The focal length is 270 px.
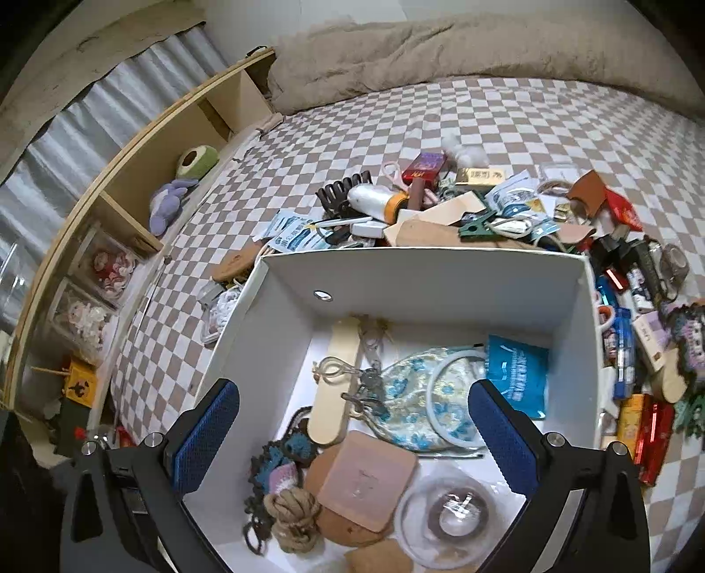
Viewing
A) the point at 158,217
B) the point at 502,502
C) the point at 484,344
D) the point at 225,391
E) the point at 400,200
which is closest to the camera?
the point at 225,391

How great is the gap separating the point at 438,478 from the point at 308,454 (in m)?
0.115

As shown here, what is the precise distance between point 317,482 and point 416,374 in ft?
0.417

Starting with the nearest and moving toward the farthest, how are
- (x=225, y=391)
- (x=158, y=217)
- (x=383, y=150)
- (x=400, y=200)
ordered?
(x=225, y=391) < (x=400, y=200) < (x=383, y=150) < (x=158, y=217)

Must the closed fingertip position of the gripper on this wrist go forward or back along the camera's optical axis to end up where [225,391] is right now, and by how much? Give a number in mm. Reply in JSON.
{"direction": "back", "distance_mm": 38}

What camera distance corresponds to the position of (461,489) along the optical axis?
6.61 inches

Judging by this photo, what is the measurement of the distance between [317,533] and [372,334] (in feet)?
0.645

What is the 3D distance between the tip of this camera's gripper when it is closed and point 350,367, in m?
0.113

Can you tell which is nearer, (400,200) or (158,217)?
(400,200)

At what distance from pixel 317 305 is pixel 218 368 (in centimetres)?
12.0

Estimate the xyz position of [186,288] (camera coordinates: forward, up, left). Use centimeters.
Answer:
(53.3, 3.7, 37.9)

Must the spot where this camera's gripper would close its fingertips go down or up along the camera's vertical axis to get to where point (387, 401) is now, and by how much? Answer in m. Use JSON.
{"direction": "down", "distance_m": 0.045}

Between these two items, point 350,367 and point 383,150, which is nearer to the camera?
point 350,367

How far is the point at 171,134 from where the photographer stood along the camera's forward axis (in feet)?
2.325

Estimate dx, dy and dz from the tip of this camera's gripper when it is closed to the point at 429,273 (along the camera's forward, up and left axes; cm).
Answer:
(5.8, 5.8, -5.3)

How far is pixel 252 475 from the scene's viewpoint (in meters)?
0.210

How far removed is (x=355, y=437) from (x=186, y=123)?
3.868 ft

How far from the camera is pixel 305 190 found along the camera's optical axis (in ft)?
1.654

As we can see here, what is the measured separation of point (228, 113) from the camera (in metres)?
0.824

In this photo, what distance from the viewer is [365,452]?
0.194 metres

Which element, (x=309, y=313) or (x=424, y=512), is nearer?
(x=424, y=512)

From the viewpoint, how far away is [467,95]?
1.614 feet

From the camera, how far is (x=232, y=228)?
56.7 centimetres

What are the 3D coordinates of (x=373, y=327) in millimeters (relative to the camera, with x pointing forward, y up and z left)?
(264, -22, -19)

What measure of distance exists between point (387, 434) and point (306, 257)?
0.523 ft

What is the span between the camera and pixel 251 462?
0.721ft

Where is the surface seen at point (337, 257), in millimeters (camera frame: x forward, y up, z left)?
(201, 35, 12)
